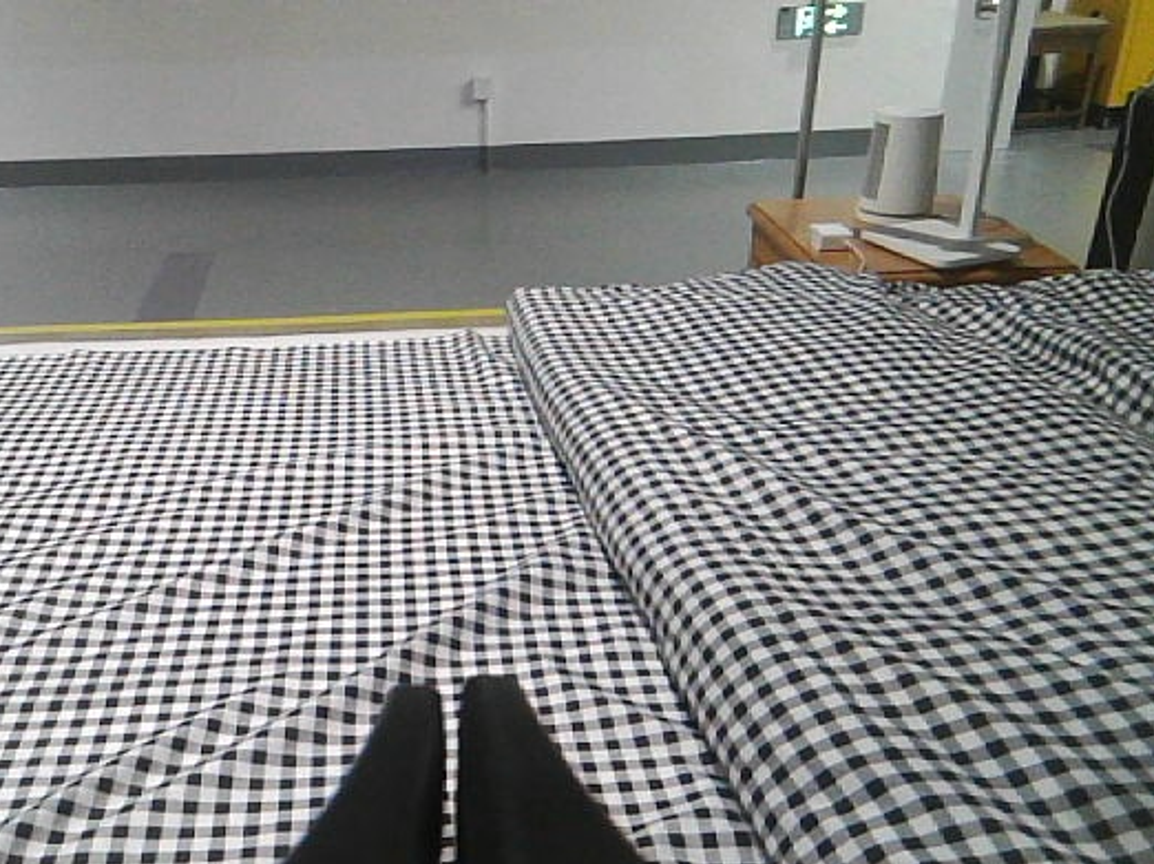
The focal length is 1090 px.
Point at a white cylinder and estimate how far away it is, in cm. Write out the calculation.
Position in the image: (903, 177)
Edges: (896, 216), (908, 108)
Size in pixels = sqrt((908 - 896)**2 + (216 - 108)**2) = 109 px
True size ~ 17.9 cm
Distance = focal length * true size / size in pixels = 1090 * 17.9 / 109 = 179.0 cm
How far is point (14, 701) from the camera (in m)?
0.82
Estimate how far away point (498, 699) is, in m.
0.11
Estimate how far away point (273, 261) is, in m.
3.66
